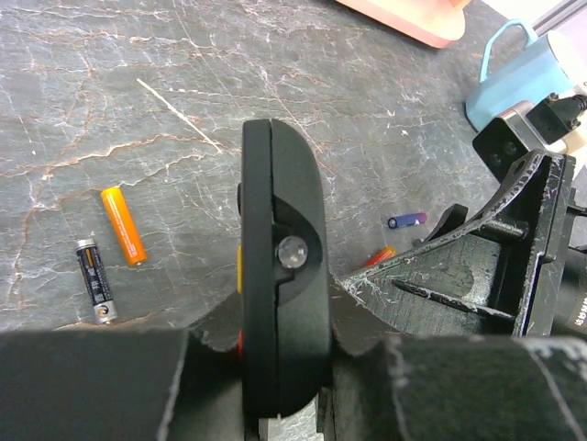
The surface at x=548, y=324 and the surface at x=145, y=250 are 19 centimetres apart.
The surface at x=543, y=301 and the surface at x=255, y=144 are 13 centimetres apart.
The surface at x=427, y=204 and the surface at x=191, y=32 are 26 centimetres apart.
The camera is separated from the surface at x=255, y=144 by 8 centimetres.
